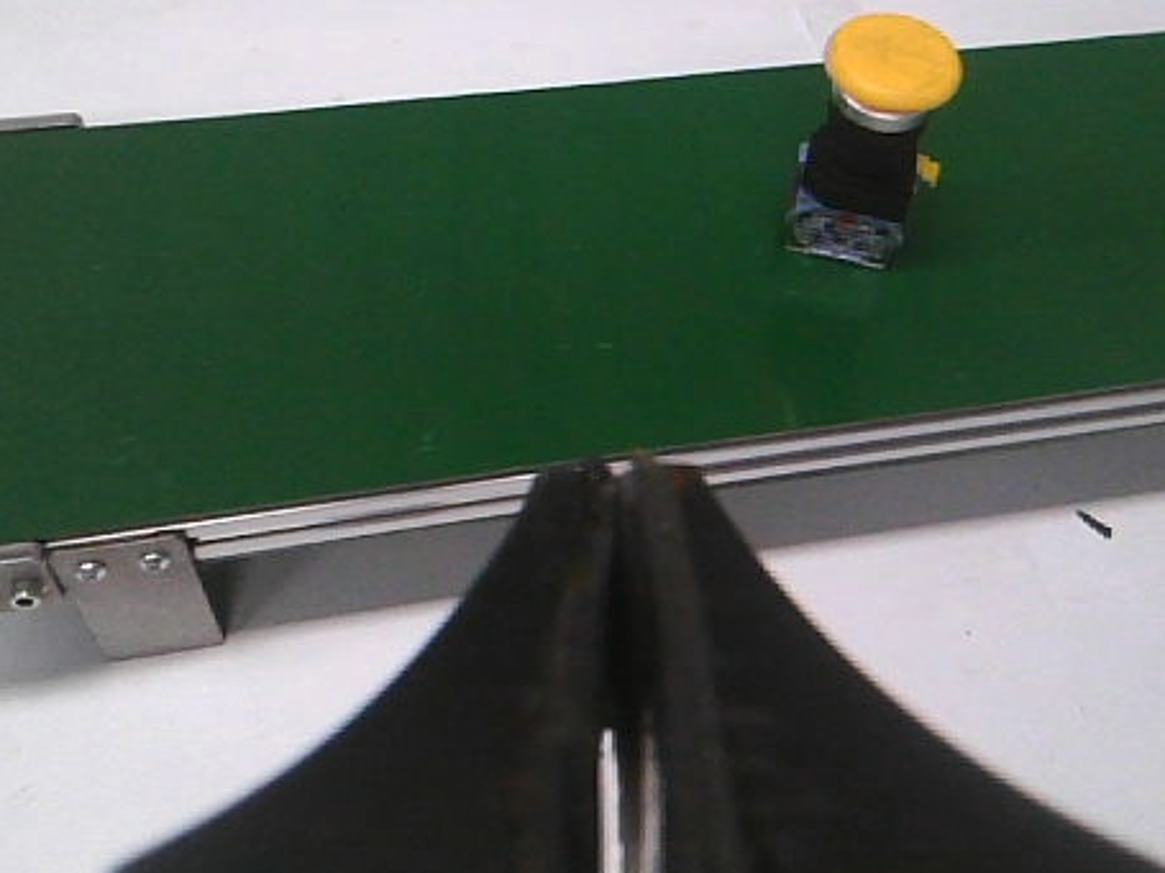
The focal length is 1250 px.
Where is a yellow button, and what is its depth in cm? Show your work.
Pixel: (894, 62)
Edge pixels: (825, 64), (961, 64)
Apparent size = 961 − 825 = 136 px
Physical size ≈ 3.6 cm
Depth = focal length × physical size / apparent size = 1250 × 3.6 / 136 = 33.1 cm
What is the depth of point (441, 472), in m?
0.336
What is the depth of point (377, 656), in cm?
37.4
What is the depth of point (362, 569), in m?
0.391
